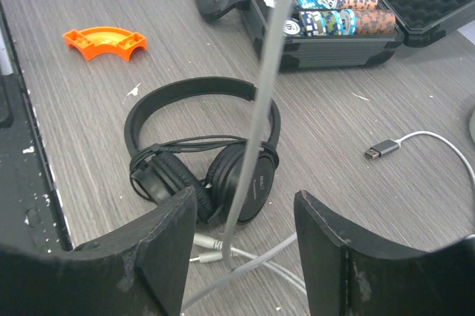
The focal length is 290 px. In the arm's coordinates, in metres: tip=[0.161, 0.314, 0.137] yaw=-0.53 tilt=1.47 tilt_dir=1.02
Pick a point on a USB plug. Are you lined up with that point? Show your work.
USB plug: pixel (388, 146)
Going straight down, the gripper lands at: (220, 257)
Error right in the picture: about 0.193 m
Error up in the picture: about 0.135 m
Picture right, in the arm's axes = (cos(yaw), sin(yaw)) = (cos(-0.53), sin(-0.53)) = (0.863, -0.506)
Picture up, in the arm's axes = (-sin(yaw), cos(yaw)) = (0.506, 0.863)
Move = error right * picture right + error up * picture up = 0.193 * (0.863, -0.506) + 0.135 * (0.506, 0.863) = (0.235, 0.019) m
Target = tip + move = (0.161, 0.314) + (0.235, 0.019) = (0.396, 0.333) m
Length of the move = sqrt(0.235^2 + 0.019^2) = 0.236 m
Lined up (within 0.02 m)? 0.236 >= 0.02, so no
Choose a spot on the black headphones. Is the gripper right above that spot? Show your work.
Black headphones: pixel (161, 174)
Going straight down, the gripper lands at: (220, 257)
Error right in the picture: about -0.052 m
Error up in the picture: about 0.041 m
Picture right, in the arm's axes = (cos(yaw), sin(yaw)) = (cos(-0.53), sin(-0.53)) = (0.863, -0.506)
Picture up, in the arm's axes = (-sin(yaw), cos(yaw)) = (0.506, 0.863)
Move = error right * picture right + error up * picture up = -0.052 * (0.863, -0.506) + 0.041 * (0.506, 0.863) = (-0.024, 0.062) m
Target = tip + move = (0.161, 0.314) + (-0.024, 0.062) = (0.137, 0.376) m
Length of the move = sqrt((-0.024)^2 + 0.062^2) = 0.066 m
Lined up (within 0.02 m)? 0.066 >= 0.02, so no
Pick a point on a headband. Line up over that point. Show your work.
Headband: pixel (188, 88)
Going straight down, the gripper lands at: (220, 257)
Error right in the picture: about -0.047 m
Error up in the picture: about 0.180 m
Picture right, in the arm's axes = (cos(yaw), sin(yaw)) = (cos(-0.53), sin(-0.53)) = (0.863, -0.506)
Picture up, in the arm's axes = (-sin(yaw), cos(yaw)) = (0.506, 0.863)
Move = error right * picture right + error up * picture up = -0.047 * (0.863, -0.506) + 0.180 * (0.506, 0.863) = (0.051, 0.179) m
Target = tip + move = (0.161, 0.314) + (0.051, 0.179) = (0.212, 0.493) m
Length of the move = sqrt(0.051^2 + 0.179^2) = 0.186 m
Lined up already (within 0.02 m)? 0.186 >= 0.02, so no
